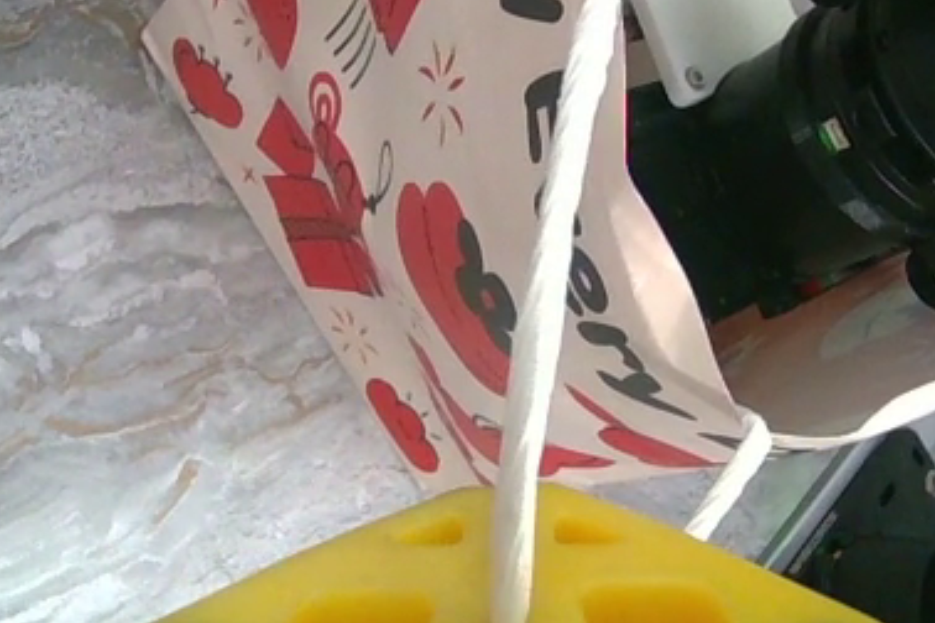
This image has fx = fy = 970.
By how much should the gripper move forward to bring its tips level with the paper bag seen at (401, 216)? Approximately 13.2 cm
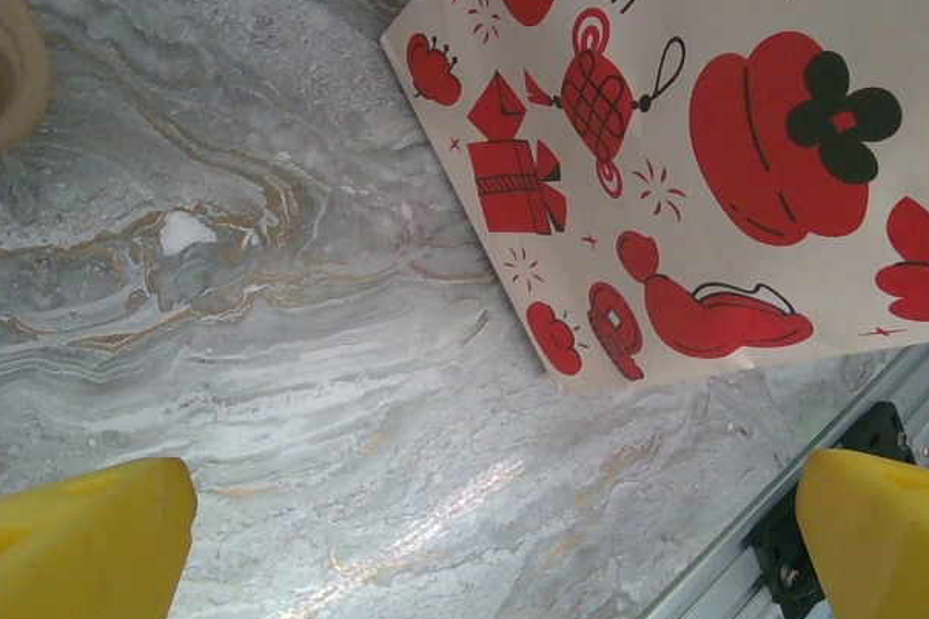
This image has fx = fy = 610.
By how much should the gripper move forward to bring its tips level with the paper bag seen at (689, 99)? Approximately 12.5 cm
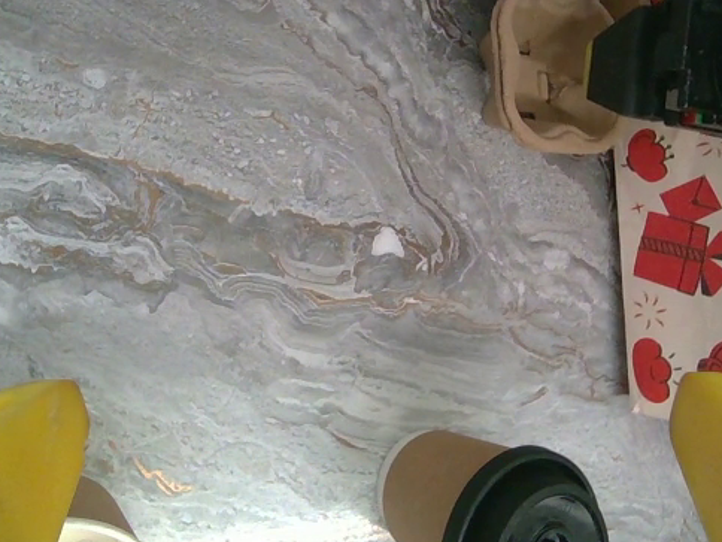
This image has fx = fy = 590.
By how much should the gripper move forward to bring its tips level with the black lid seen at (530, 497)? Approximately 9.8 cm
